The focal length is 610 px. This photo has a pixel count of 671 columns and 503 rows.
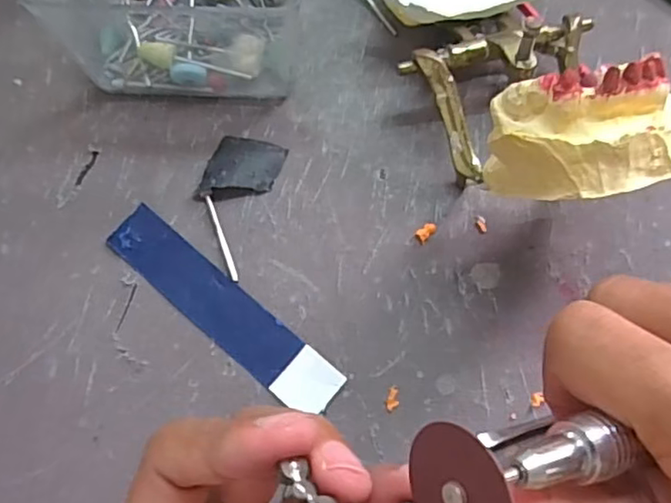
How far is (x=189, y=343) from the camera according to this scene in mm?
222

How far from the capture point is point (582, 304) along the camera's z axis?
0.148 m

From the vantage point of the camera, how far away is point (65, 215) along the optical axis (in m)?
0.237

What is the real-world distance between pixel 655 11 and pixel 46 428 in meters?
0.300

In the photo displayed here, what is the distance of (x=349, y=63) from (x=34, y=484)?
20.1 cm

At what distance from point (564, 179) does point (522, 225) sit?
64 mm

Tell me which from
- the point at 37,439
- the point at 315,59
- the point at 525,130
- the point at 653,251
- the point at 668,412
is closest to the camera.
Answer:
the point at 668,412

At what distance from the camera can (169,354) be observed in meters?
0.220

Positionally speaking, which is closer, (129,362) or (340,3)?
(129,362)

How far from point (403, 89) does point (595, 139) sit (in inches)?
4.19

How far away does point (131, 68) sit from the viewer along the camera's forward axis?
0.807ft

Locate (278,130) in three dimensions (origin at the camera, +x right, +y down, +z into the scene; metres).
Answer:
(-0.024, -0.050, 0.251)

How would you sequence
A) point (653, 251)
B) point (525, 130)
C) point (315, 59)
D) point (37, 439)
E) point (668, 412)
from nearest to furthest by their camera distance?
point (668, 412) < point (525, 130) < point (37, 439) < point (653, 251) < point (315, 59)

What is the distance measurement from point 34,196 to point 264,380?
0.118m

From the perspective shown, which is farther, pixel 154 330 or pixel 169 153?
pixel 169 153

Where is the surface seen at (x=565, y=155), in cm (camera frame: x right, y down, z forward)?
(6.4, -2.7, 17.2)

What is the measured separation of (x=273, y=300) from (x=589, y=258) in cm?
12.0

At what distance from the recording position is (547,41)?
0.234 metres

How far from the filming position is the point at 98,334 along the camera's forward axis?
8.72 inches

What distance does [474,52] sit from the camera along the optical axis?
22.9cm

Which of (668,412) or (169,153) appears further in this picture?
(169,153)

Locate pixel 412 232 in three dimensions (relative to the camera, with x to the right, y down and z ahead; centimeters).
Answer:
(2.9, -0.8, 23.7)

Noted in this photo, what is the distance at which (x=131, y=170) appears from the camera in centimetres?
24.3
